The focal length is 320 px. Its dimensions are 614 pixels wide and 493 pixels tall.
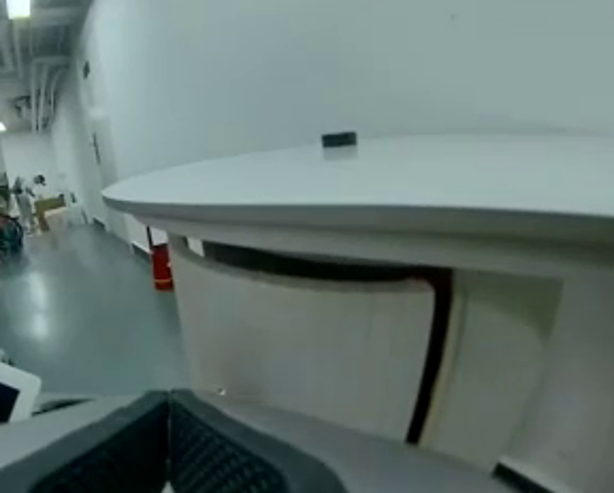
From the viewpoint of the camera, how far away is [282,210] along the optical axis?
0.116 metres

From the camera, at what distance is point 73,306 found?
152.2 cm

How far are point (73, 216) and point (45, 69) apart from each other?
6.525ft

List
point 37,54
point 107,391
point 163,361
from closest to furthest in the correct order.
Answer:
point 107,391 < point 163,361 < point 37,54

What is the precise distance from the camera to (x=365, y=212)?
10.5 centimetres

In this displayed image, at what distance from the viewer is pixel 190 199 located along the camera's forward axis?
14.0 centimetres

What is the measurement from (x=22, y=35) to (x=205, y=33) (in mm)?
2842

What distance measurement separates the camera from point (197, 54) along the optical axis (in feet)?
3.643

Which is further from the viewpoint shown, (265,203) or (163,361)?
(163,361)

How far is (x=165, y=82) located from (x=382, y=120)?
1.141 meters

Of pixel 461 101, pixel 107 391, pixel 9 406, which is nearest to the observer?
pixel 9 406

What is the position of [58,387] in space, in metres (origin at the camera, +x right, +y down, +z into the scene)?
(-0.892, 0.577, 0.931)

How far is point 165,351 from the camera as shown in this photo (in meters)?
1.214

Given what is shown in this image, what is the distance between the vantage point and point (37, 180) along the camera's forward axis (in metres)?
3.235

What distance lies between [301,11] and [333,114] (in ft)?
0.951

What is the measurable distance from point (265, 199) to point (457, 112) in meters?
0.638

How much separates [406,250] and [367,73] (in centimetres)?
72.8

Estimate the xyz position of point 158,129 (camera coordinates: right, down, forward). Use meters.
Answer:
(-0.754, -0.638, 1.526)

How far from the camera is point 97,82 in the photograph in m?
2.104

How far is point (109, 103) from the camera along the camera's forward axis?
1.989m

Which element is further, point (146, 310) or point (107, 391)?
point (146, 310)

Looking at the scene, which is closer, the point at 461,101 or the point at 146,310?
the point at 461,101

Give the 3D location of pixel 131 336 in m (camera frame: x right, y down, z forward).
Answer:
(-0.773, 0.432, 1.302)
